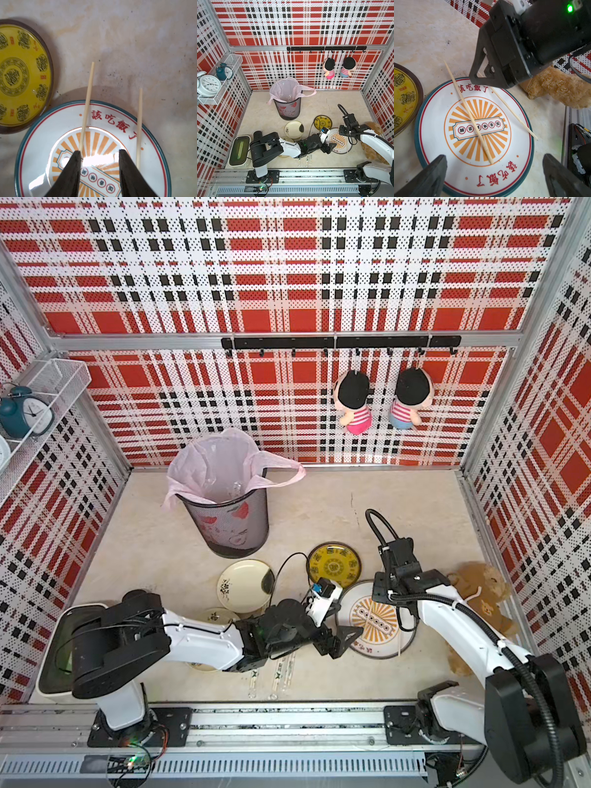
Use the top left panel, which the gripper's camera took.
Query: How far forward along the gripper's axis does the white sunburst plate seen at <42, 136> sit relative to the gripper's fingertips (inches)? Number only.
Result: 2.3
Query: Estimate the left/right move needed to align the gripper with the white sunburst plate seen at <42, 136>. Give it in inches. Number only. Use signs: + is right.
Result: -3.3
